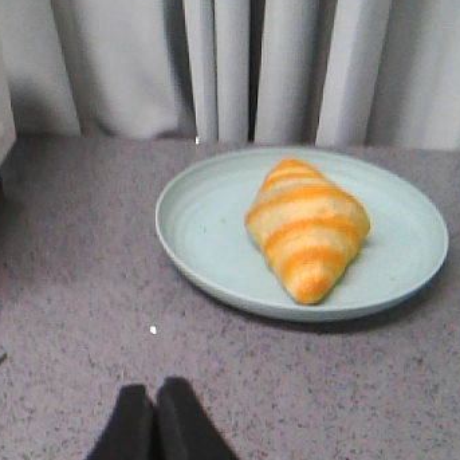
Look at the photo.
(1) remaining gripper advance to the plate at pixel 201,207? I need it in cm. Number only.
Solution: 40.0
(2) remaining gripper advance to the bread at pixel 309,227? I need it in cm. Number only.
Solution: 31.3
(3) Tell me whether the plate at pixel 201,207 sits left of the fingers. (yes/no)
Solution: No.
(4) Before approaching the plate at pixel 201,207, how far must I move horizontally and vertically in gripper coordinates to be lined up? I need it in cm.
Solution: 4.0 right; 7.7 down
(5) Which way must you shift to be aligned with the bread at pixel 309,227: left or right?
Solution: right
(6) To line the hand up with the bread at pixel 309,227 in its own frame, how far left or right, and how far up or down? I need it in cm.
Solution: 10.4 right; 6.6 down
